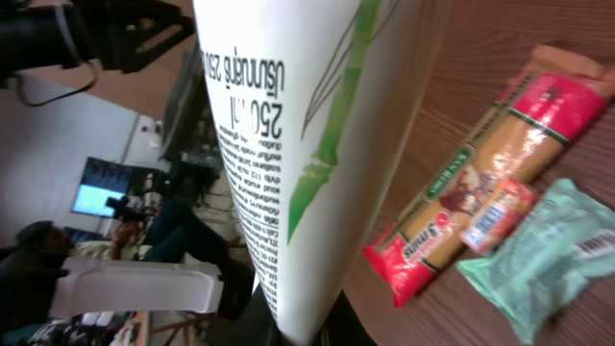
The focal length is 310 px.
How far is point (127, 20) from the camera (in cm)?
29.5
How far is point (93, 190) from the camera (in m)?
2.498
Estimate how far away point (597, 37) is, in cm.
30.6
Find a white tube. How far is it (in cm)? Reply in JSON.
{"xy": [319, 62], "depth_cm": 5.4}
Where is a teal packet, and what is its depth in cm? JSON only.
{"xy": [555, 254], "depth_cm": 25.7}
